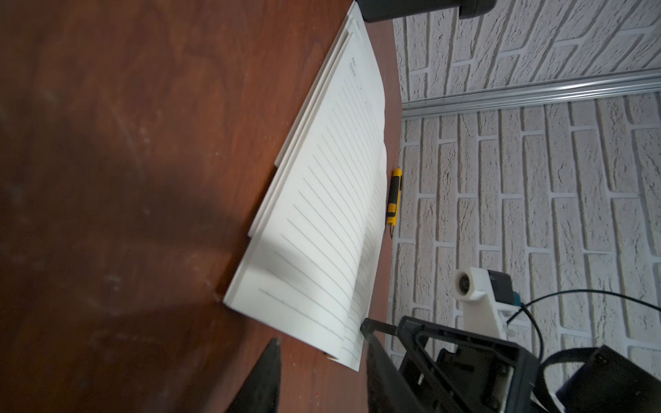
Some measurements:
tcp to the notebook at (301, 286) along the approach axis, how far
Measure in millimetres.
36 millimetres

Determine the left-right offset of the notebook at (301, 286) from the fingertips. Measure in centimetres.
left: 1.3 centimetres

